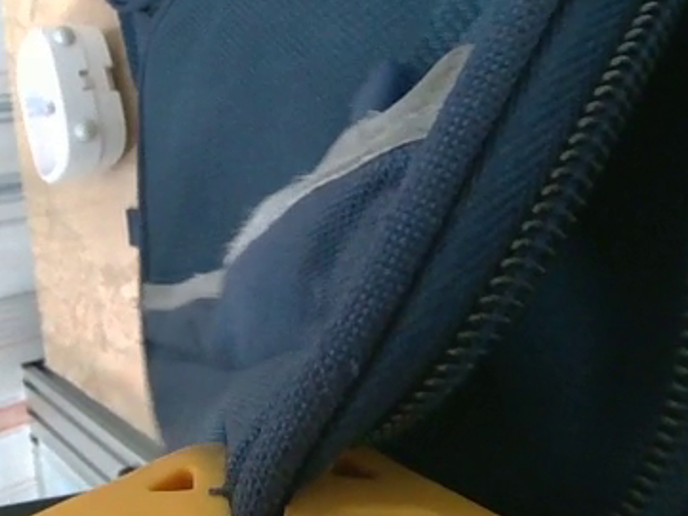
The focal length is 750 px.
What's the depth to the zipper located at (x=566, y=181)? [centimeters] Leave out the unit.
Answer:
7.5
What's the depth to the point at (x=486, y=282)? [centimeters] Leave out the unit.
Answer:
7.6
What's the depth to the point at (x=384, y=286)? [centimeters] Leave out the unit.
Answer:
7.4
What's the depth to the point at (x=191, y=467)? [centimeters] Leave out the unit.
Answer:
8.2
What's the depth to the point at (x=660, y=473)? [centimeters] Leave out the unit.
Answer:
9.4
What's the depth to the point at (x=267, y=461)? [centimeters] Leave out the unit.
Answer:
7.4
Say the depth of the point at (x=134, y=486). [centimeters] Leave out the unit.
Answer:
7.8
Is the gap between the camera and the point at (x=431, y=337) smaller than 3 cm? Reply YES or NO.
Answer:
NO
